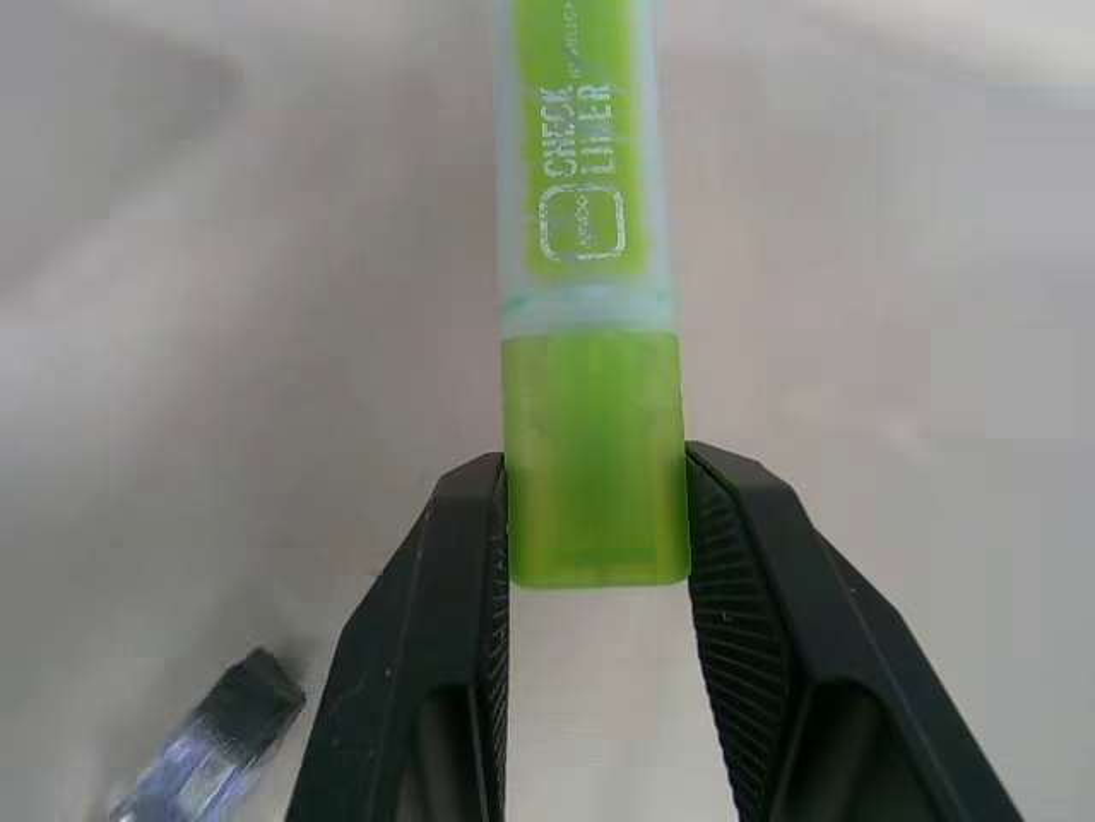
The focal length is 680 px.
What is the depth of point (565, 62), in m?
0.09
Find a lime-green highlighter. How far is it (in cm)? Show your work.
Location: (591, 360)
Edge pixels: (503, 296), (670, 288)
Size in pixels = √((670 - 503)² + (296 - 288)²) = 167 px
True size ≈ 2.2 cm
Depth = focal length × true size / size in pixels = 680 × 2.2 / 167 = 9.0 cm
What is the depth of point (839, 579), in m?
0.07
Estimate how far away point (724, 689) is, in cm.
7.5
